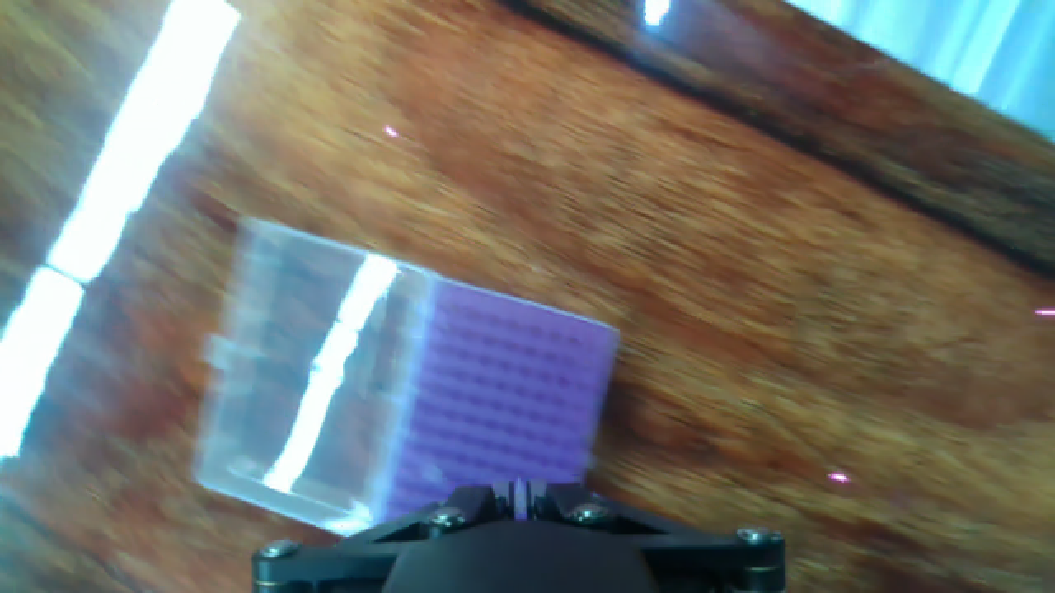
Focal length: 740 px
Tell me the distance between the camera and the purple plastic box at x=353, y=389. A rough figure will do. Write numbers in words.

Thirty-seven centimetres

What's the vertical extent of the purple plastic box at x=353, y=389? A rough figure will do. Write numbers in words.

Five centimetres

